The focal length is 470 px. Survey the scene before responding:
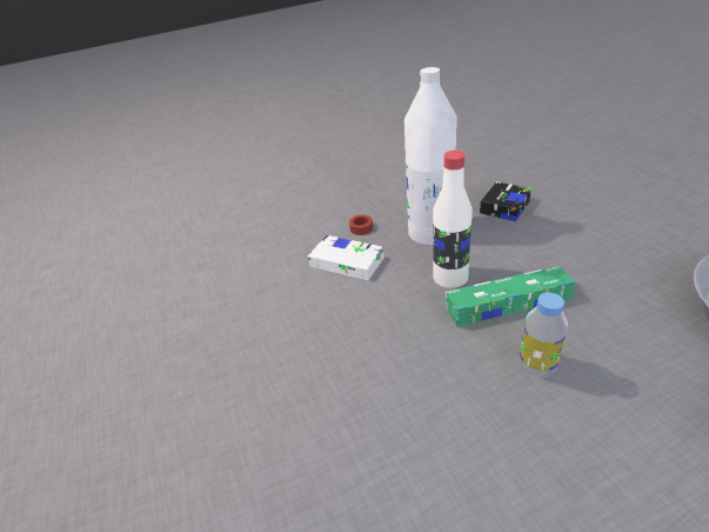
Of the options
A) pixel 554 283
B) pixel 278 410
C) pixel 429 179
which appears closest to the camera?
pixel 278 410

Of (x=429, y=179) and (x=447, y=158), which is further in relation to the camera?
(x=429, y=179)

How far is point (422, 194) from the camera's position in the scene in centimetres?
83.7

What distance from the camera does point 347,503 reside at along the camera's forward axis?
533 millimetres

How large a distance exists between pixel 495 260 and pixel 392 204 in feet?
0.934

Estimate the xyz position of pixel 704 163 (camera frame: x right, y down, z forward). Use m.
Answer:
(0.767, -0.225, 1.029)

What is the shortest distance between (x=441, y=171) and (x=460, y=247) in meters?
0.148

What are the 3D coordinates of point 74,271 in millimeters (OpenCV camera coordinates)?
(-579, 11, 956)

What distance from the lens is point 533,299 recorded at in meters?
0.728

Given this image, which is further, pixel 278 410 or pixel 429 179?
pixel 429 179

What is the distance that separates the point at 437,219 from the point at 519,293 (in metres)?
0.168

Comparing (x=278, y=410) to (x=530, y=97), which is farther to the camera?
(x=530, y=97)

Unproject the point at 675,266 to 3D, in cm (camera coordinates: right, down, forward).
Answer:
(53.4, 0.1, 78.3)

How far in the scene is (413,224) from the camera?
35.19 inches

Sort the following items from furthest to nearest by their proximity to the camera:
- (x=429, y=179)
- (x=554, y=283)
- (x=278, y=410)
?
(x=429, y=179), (x=554, y=283), (x=278, y=410)

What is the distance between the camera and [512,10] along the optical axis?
2.388 metres

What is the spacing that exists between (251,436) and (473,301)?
374 millimetres

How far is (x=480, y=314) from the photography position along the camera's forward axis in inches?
28.43

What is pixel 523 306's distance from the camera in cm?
73.3

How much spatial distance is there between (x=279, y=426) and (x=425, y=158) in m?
0.485

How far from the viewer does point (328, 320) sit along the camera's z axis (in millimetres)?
767

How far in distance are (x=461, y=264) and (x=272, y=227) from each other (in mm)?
435

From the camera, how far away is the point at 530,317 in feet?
1.980
